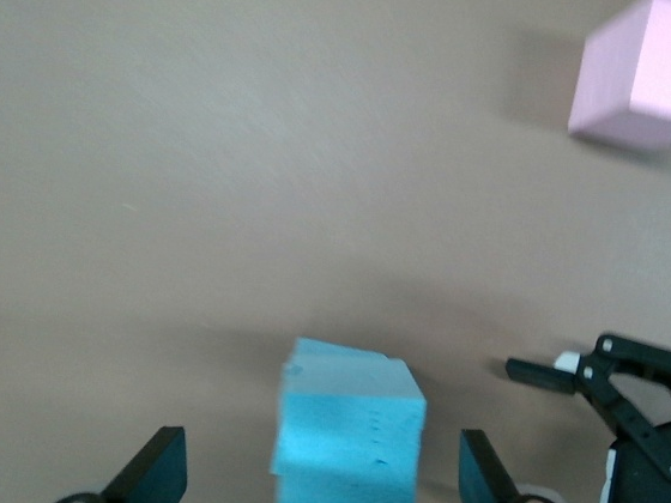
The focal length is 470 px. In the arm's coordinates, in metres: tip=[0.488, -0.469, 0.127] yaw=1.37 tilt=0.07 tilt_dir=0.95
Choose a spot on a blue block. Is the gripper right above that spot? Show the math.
Blue block: pixel (345, 456)
Going straight down, the gripper lands at: (324, 427)
Gap right in the picture ≈ 0.007 m
Gap up in the picture ≈ -0.012 m
Picture right, in the arm's axes = (cos(yaw), sin(yaw)) = (cos(1.37), sin(1.37)) = (0.199, 0.980)
Picture up, in the arm's axes = (-sin(yaw), cos(yaw)) = (-0.980, 0.199)
Move = gap right * picture right + gap up * picture up = 0.007 * (0.199, 0.980) + (-0.012) * (-0.980, 0.199) = (0.013, 0.004) m
Target = tip + move = (0.488, -0.469) + (0.013, 0.004) = (0.501, -0.465) m
Distance to move = sqrt(0.013^2 + 0.004^2) = 0.014 m
Lined up (within 0.02 m)? 0.014 < 0.02, so yes
